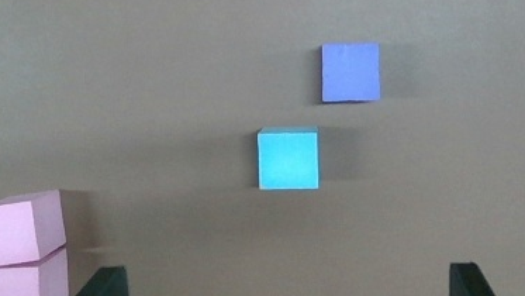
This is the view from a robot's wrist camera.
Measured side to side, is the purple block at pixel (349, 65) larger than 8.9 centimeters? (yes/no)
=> No.
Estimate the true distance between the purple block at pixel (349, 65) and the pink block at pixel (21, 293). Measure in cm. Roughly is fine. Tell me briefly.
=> About 42 centimeters, straight-line.
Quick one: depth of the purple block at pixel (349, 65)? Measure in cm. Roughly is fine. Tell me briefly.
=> It's about 56 centimeters away.
